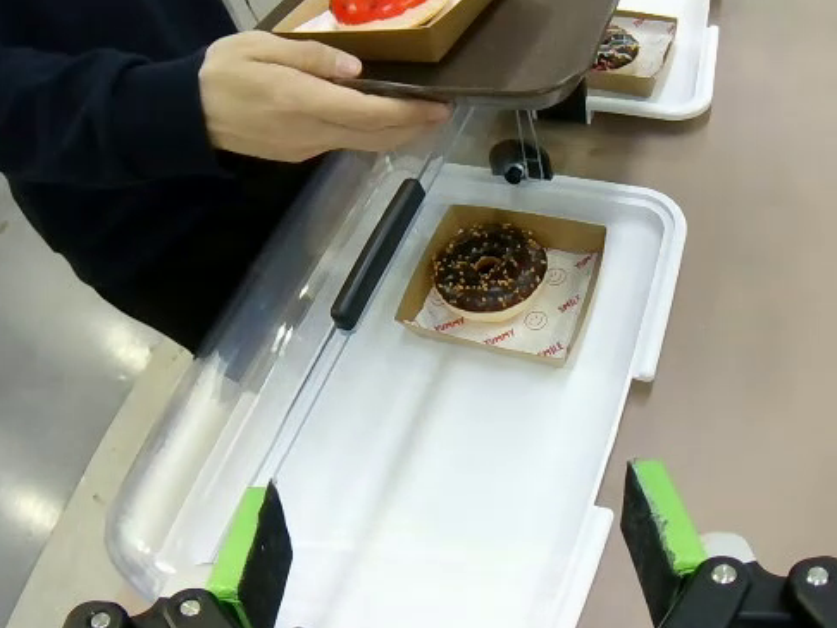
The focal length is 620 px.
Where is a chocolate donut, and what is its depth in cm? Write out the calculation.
Pixel: (491, 267)
Opposite edges: (434, 269), (546, 269)
Apparent size = 546 - 434 = 112 px
Physical size ≈ 9.0 cm
Distance = focal length · physical size / apparent size = 620 · 9.0 / 112 = 49.8 cm
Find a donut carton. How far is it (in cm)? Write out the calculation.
Pixel: (539, 332)
Opposite edges: (420, 260), (592, 299)
Apparent size = √((592 - 420)² + (299 - 260)²) = 176 px
Physical size ≈ 14.6 cm
Distance = focal length · physical size / apparent size = 620 · 14.6 / 176 = 51.4 cm
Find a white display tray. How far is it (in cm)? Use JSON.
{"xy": [436, 468], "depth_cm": 43.8}
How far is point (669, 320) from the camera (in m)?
0.472
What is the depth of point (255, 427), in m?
0.296
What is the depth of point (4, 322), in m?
2.095
